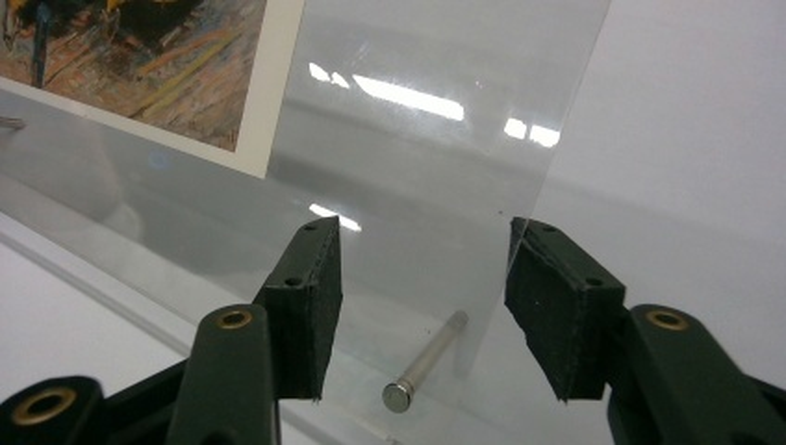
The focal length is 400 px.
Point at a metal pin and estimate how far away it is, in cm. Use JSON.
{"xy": [427, 366], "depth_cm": 15.3}
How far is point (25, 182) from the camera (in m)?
0.23
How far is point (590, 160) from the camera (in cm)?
21.2
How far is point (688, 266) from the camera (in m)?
0.17
